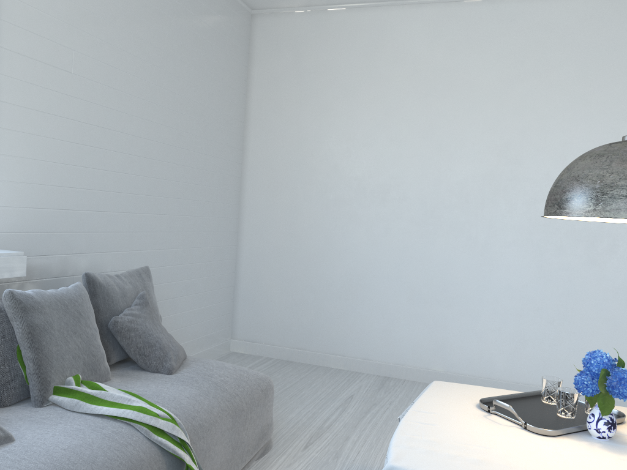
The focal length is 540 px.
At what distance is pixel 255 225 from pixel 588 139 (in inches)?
130

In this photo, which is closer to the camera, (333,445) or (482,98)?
(333,445)

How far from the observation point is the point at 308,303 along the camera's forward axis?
567 cm

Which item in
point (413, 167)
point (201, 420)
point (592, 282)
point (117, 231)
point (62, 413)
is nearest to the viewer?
point (62, 413)

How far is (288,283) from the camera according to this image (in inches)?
226

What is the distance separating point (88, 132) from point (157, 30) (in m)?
1.16

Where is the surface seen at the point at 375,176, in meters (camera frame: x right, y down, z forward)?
(0.61, -0.68, 5.41)

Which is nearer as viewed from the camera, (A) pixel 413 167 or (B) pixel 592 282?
(B) pixel 592 282

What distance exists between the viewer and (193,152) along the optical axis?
4.96m

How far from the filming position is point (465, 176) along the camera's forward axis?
16.8 feet

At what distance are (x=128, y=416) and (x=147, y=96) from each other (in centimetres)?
269

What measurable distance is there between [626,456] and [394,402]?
2687mm

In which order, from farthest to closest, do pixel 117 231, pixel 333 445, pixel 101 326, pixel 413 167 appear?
pixel 413 167 → pixel 117 231 → pixel 333 445 → pixel 101 326

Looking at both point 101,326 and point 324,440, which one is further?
point 324,440

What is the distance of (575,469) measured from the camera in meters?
1.88

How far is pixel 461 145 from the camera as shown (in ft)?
16.8

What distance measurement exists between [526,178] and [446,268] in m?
1.10

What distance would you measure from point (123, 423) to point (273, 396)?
126cm

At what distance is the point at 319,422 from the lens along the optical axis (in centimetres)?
405

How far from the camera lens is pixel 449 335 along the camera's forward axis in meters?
5.21

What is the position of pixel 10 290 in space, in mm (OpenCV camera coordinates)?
(-1470, 224, 2636)

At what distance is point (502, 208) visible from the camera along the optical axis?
5.03 metres

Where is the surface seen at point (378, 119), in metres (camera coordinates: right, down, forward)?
(0.65, -1.25, 5.39)
